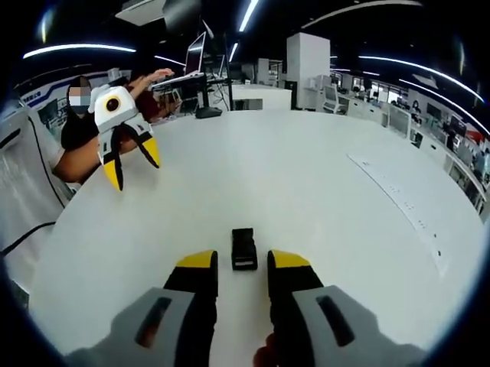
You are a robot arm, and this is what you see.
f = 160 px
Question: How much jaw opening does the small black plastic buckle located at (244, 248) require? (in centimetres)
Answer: 2.0 cm.

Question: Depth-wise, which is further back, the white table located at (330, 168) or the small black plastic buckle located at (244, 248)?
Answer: The white table.

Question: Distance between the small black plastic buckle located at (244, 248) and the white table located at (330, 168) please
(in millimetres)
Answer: 204 mm.

